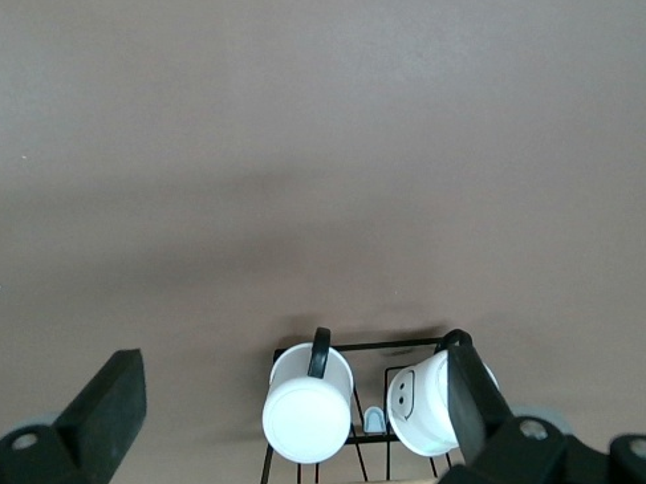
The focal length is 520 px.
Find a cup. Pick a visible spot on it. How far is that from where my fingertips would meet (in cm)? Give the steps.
Where the fingertips would meet: pixel (297, 355), depth ≈ 16.4 cm
Cup: pixel (311, 379), depth ≈ 49.4 cm
Ahead = object depth − fingertip depth = 49.4 − 16.4 = 33.0 cm
Right of the fingertips ≈ -0.8 cm
Down from the fingertips ≈ 14.4 cm
Total distance = √(ahead² + right² + down²) = √(33.0² + (-0.8)² + 14.4²) = 36.0 cm
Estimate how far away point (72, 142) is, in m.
0.603
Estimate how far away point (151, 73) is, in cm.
59.1
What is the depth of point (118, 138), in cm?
60.2
